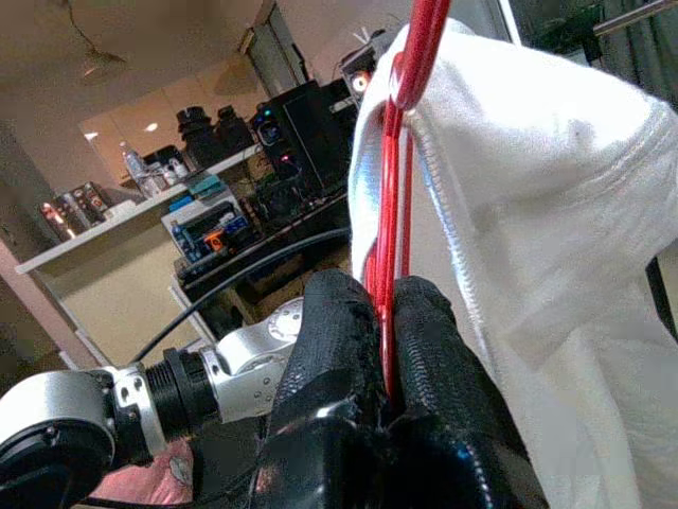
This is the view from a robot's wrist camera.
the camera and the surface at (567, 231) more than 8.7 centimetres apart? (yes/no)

Yes

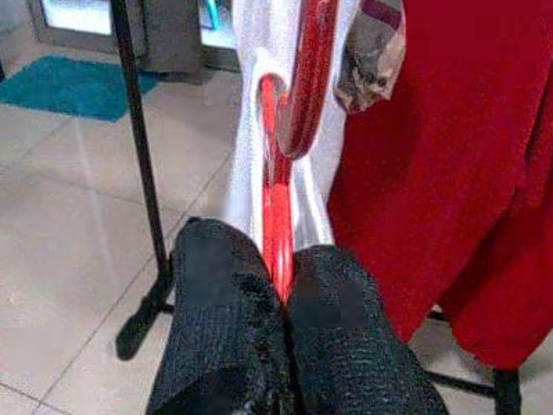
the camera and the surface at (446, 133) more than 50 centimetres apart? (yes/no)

Yes

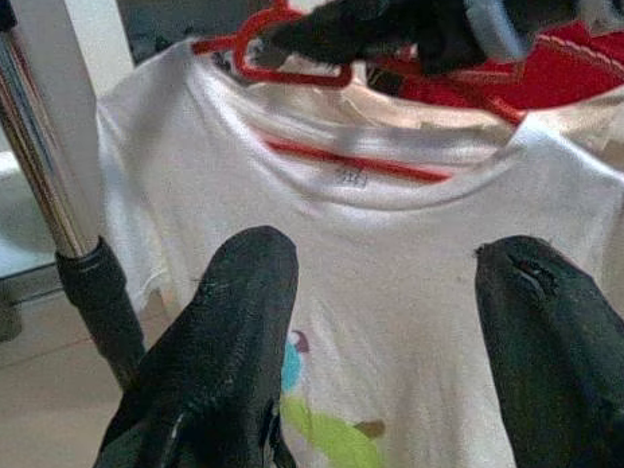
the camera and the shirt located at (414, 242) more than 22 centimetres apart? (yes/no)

Yes

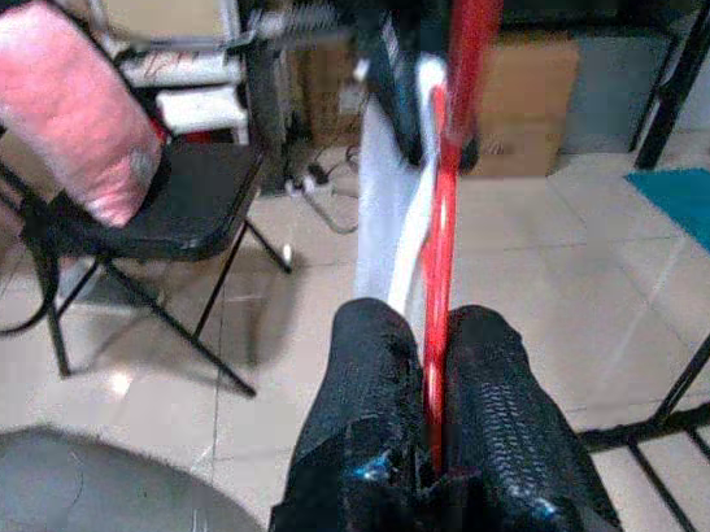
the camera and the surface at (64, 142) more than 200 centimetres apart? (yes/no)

No

